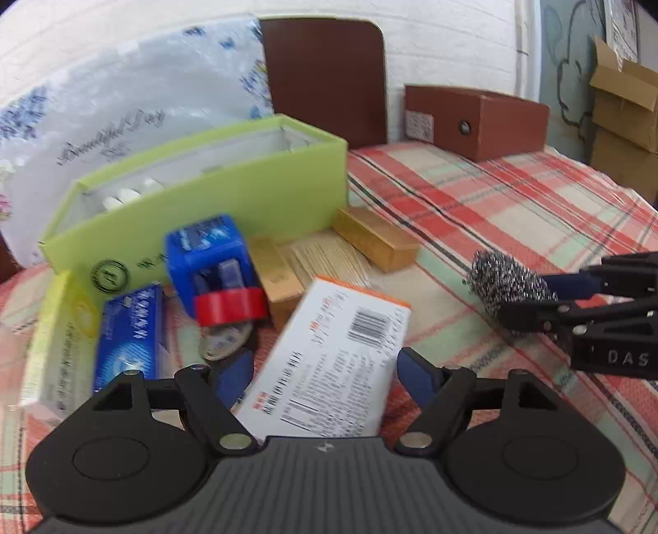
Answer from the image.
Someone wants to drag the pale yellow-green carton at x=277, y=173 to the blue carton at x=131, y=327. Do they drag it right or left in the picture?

Left

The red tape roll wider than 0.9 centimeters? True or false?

True

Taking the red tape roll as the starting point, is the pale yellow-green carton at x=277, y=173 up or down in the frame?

Up

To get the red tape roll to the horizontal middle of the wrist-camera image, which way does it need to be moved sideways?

Right

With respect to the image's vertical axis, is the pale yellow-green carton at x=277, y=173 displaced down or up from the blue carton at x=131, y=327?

Up

